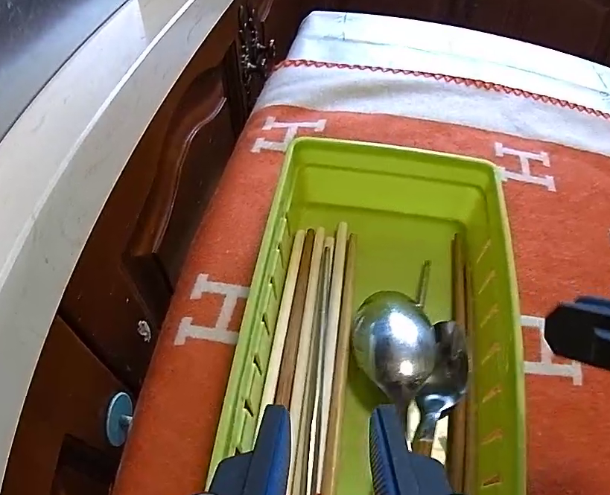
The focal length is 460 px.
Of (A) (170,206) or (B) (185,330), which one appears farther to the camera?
(A) (170,206)

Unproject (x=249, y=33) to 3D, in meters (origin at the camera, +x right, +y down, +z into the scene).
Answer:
(-0.066, -0.257, 0.503)

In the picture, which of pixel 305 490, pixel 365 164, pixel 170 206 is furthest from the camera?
pixel 170 206

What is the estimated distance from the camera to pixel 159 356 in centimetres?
22.5

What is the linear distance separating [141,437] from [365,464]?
10.7 cm

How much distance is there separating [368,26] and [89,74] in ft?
1.096

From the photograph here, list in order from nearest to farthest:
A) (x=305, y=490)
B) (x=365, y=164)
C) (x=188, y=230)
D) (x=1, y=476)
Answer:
(x=1, y=476) → (x=305, y=490) → (x=365, y=164) → (x=188, y=230)

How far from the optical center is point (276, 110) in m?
0.345

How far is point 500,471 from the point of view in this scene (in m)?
0.154

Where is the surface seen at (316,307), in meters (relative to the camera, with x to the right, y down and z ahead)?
(0.006, 0.030, 0.232)

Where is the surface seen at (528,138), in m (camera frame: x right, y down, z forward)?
(0.177, -0.092, 0.330)

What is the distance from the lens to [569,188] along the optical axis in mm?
296

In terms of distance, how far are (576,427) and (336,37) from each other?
1.338ft

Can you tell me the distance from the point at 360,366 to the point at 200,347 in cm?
8.1

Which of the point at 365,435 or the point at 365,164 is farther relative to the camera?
the point at 365,164

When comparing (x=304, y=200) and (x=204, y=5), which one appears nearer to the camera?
(x=304, y=200)

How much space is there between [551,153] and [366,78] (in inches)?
6.53

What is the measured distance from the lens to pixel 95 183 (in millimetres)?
199

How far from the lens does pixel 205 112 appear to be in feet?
1.373

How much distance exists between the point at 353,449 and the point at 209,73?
0.353m

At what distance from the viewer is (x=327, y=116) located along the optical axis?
0.341m

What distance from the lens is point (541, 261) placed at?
255 mm

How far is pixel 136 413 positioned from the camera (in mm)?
208
